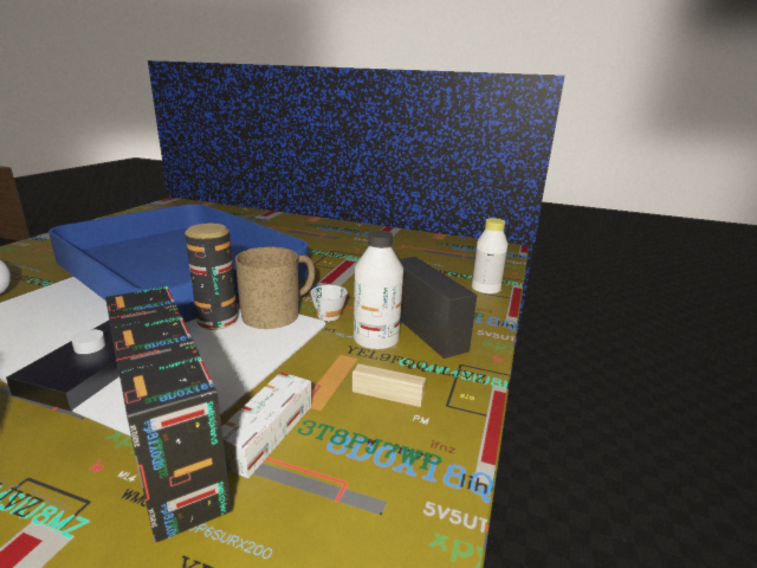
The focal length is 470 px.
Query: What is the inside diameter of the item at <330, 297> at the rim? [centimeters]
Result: 4.8
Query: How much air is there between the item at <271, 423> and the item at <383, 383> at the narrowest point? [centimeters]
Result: 5.0
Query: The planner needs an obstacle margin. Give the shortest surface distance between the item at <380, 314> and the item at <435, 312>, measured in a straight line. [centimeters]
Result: 2.1
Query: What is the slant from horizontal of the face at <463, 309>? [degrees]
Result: 90
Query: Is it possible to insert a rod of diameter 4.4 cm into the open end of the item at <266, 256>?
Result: Yes.
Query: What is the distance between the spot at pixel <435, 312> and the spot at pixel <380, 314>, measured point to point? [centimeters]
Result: 7.0
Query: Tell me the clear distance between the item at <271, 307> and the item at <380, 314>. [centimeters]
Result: 8.6
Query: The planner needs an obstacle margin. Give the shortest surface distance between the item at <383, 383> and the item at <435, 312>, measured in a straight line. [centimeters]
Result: 8.6
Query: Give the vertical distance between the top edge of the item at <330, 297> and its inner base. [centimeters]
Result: 3.1
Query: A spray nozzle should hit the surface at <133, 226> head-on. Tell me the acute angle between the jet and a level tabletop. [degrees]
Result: 0
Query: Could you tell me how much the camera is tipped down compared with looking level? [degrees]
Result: 24
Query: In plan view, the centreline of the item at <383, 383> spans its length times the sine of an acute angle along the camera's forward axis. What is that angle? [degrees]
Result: 17
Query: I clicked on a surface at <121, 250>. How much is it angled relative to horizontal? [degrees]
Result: 0
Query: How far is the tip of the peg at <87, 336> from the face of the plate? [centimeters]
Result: 1.3
